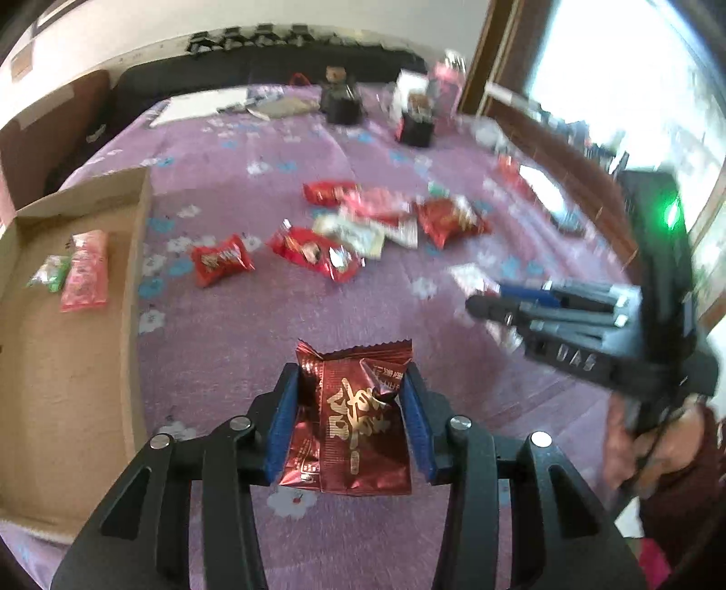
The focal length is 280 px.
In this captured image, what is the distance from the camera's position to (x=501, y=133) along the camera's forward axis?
0.429 m

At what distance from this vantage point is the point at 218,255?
17.9cm

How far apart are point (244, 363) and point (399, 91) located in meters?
0.531

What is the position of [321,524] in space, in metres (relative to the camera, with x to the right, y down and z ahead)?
(-0.014, 0.111, 0.103)

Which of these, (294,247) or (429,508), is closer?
(429,508)

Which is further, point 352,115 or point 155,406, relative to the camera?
point 352,115

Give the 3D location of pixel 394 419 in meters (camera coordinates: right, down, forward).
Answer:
(0.018, 0.049, 0.104)

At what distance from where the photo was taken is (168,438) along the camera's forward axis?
64 millimetres

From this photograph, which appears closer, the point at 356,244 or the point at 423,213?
the point at 356,244

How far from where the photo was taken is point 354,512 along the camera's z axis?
0.110 meters

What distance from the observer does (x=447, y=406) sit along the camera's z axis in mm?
86

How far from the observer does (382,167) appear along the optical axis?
12.48 inches

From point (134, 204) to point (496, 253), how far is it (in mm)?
379

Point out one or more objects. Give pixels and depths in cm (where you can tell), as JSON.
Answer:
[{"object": "dark red snack packet", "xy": [359, 427], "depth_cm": 10.3}, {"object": "pink packet", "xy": [86, 268]}, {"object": "cardboard tray", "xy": [55, 363]}, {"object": "purple floral cloth", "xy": [272, 345], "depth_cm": 16.1}]

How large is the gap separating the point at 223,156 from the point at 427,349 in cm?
31.3

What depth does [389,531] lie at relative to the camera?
0.105 meters

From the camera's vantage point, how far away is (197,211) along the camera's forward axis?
222 millimetres

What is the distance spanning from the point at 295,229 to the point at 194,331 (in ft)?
0.338
